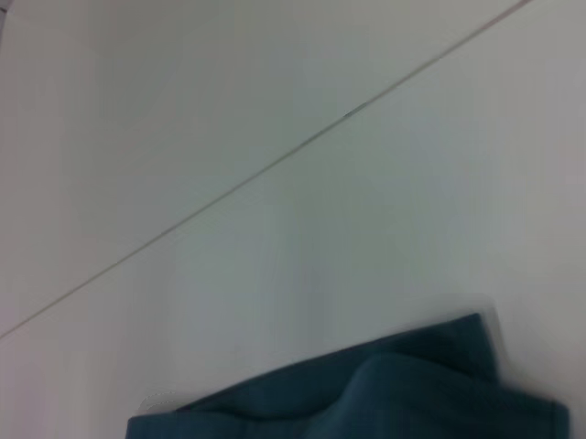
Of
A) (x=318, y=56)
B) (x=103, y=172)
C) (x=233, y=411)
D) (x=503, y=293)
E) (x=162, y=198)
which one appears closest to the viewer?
(x=503, y=293)

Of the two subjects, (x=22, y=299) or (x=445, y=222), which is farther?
(x=22, y=299)

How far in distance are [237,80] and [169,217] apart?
0.377 feet

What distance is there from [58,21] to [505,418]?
2.439 ft

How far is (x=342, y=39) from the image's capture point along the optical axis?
34.5 centimetres

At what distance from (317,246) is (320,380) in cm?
7.5

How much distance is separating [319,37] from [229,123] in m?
0.090

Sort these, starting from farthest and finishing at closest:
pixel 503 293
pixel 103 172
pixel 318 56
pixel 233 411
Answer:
1. pixel 103 172
2. pixel 318 56
3. pixel 233 411
4. pixel 503 293

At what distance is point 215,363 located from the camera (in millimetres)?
339

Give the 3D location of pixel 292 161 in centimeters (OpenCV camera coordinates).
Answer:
(-0.4, -3.8, 34.5)

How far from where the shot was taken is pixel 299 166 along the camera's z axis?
1.110 feet

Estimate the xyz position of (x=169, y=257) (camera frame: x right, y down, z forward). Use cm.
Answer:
(-9.4, 2.6, 40.6)

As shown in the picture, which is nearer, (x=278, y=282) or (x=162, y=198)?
(x=278, y=282)

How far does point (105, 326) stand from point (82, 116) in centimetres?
25.7

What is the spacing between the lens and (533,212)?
0.233m

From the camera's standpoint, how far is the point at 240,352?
12.86 inches

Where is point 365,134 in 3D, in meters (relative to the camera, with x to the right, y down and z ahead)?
(0.038, -0.048, 0.310)

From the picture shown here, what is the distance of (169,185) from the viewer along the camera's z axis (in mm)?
434

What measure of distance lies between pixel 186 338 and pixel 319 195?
0.134 m

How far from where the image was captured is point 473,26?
0.922ft

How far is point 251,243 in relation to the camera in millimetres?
349

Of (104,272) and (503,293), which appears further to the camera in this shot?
(104,272)

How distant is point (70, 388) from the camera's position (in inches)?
17.60
